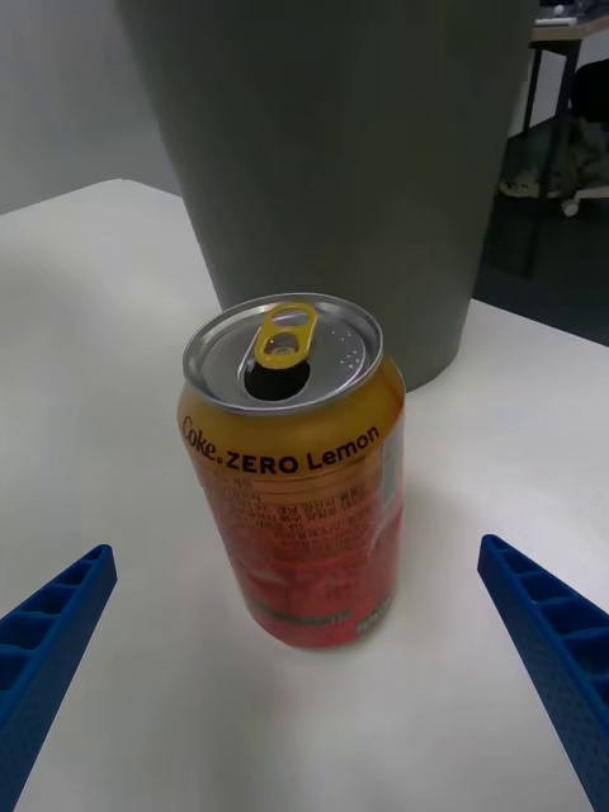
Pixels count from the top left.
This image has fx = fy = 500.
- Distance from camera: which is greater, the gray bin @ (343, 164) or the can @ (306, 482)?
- The gray bin sits farther back.
